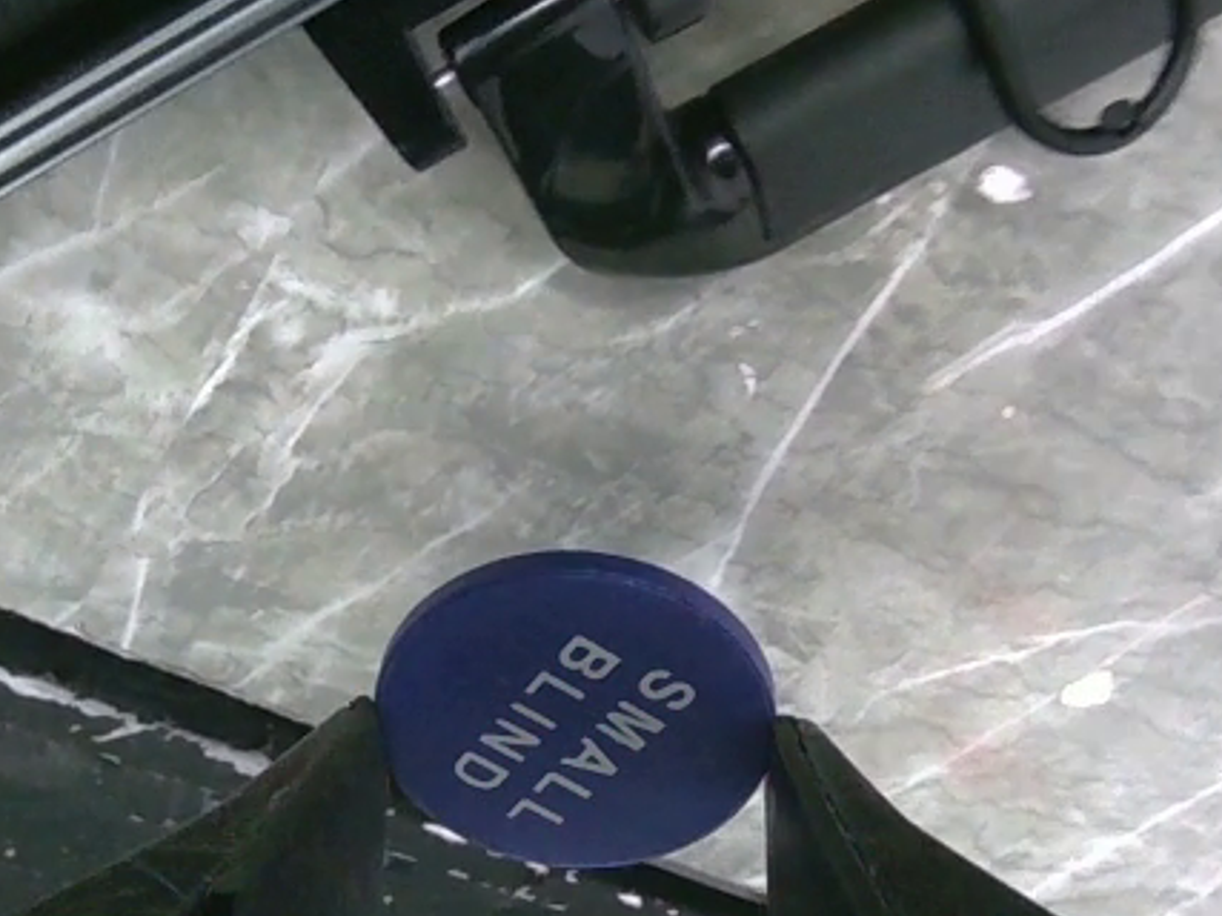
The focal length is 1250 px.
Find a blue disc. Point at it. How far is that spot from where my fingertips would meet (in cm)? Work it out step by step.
Where the fingertips would meet: pixel (575, 737), depth: about 14.9 cm
Blue disc: pixel (570, 694), depth: about 14.2 cm
Forward = object depth - fingertip depth = 14.2 - 14.9 = -0.7 cm
Right of the fingertips: about 0.0 cm
Down from the fingertips: about -0.6 cm
Distance = sqrt(forward^2 + right^2 + down^2) = sqrt((-0.7)^2 + 0.0^2 + (-0.6)^2) = 0.9 cm
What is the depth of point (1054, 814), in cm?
26.2
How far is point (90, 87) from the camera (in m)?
0.105
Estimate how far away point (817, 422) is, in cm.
19.8
